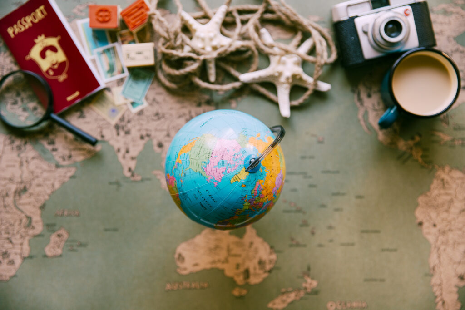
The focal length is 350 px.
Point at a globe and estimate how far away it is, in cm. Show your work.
Location: (225, 169)
Edge pixels: (192, 119), (256, 220)
Size in pixels = √((256 − 192)² + (220 − 119)²) = 120 px
Physical size ≈ 10.9 cm
Depth = focal length × physical size ÷ size in pixels = 350 × 10.9 ÷ 120 = 31.8 cm
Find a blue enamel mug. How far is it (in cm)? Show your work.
Location: (420, 85)
Edge pixels: (378, 121), (454, 62)
Size in pixels = √((454 − 378)² + (121 − 62)²) = 96 px
Physical size ≈ 11.7 cm
Depth = focal length × physical size ÷ size in pixels = 350 × 11.7 ÷ 96 = 42.7 cm
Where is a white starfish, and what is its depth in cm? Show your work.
Location: (284, 73)
Edge pixels: (260, 36), (325, 91)
Size in pixels = √((325 − 260)² + (91 − 36)²) = 85 px
Physical size ≈ 10.6 cm
Depth = focal length × physical size ÷ size in pixels = 350 × 10.6 ÷ 85 = 43.6 cm
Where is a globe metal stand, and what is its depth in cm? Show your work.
Location: (267, 150)
Edge pixels: (249, 172), (283, 128)
Size in pixels = √((283 − 249)² + (172 − 128)²) = 56 px
Physical size ≈ 4.9 cm
Depth = focal length × physical size ÷ size in pixels = 350 × 4.9 ÷ 56 = 30.6 cm
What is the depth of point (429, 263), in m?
0.46
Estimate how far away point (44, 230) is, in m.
0.46
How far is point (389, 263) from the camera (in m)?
0.46
